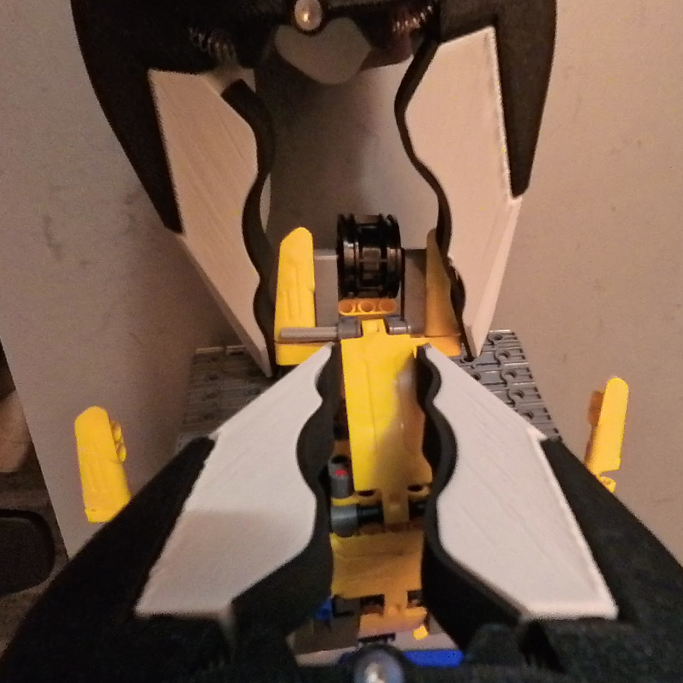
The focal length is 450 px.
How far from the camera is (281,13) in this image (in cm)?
10.7

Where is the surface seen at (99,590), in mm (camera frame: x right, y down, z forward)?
(-35, 37, 65)

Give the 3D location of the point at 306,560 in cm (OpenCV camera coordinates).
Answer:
(-0.5, 3.5, 6.7)

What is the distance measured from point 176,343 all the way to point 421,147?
164mm

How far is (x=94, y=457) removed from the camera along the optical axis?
15.6 cm

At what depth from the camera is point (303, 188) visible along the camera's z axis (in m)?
0.22

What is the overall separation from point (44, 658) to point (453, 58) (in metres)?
0.14

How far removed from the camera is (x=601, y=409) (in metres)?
0.16

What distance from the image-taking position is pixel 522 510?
0.237 ft

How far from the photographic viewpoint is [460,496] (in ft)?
0.25

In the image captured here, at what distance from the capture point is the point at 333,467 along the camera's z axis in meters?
0.14

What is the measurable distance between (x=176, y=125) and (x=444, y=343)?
108mm

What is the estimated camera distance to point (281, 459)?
88 mm

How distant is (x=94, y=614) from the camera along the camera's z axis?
62mm

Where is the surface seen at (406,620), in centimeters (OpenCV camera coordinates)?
(2.3, 9.8, 14.5)
